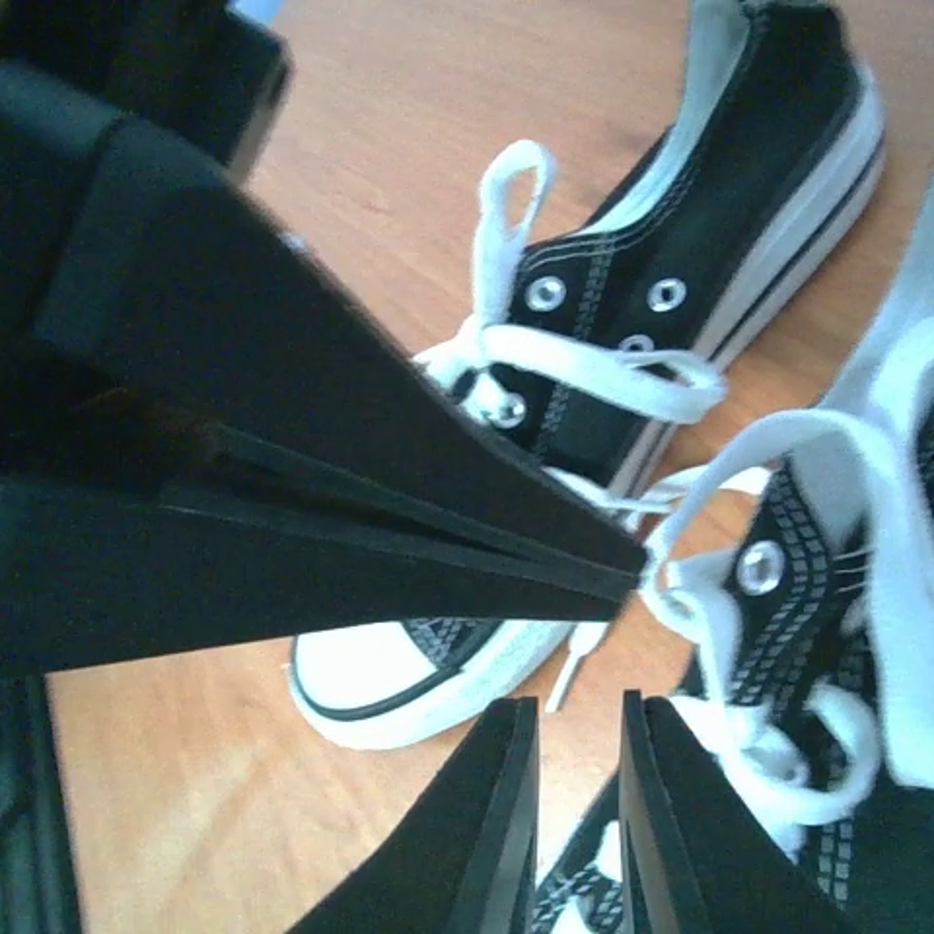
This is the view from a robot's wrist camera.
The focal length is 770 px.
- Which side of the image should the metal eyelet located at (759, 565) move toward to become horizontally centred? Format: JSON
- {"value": "left"}
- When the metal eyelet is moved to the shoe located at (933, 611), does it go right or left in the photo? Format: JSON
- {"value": "right"}
